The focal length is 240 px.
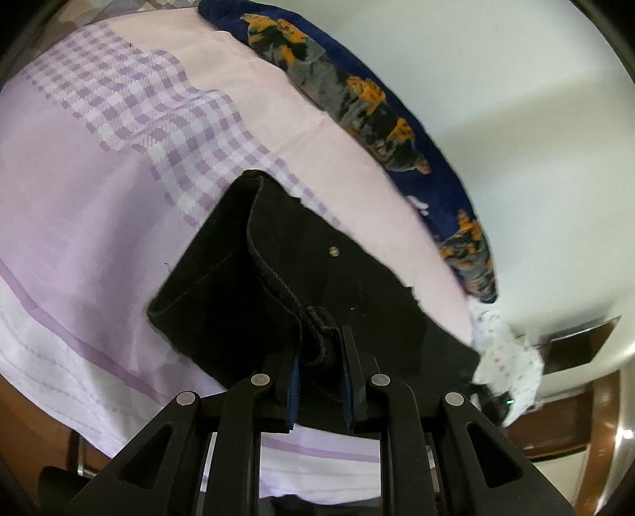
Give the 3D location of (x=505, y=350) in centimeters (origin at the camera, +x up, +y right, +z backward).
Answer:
(-42.0, 95.6, -91.3)

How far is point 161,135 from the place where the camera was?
0.145 meters

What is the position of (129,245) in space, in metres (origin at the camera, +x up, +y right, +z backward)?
(0.016, -0.126, -0.128)

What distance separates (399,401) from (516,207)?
773 millimetres

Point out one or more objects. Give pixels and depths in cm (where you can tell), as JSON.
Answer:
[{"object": "lilac bed", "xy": [99, 198]}, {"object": "black pants", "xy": [318, 285], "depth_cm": 23.3}]

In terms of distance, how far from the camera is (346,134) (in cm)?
39.3

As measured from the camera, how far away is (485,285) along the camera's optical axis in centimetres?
65.2

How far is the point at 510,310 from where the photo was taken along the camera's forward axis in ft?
2.984

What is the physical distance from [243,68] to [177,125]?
0.617 feet

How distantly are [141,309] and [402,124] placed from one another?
0.474 meters

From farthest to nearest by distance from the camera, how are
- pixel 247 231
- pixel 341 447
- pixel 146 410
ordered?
pixel 341 447 > pixel 247 231 > pixel 146 410

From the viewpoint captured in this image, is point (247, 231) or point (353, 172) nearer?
point (247, 231)

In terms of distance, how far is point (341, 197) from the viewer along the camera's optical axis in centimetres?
33.3

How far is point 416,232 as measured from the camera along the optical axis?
507 mm

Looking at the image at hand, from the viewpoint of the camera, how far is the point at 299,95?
12.77 inches

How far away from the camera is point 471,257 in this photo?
57.1 cm

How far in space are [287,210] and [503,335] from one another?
1.277 meters

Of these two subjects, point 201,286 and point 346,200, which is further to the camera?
point 346,200
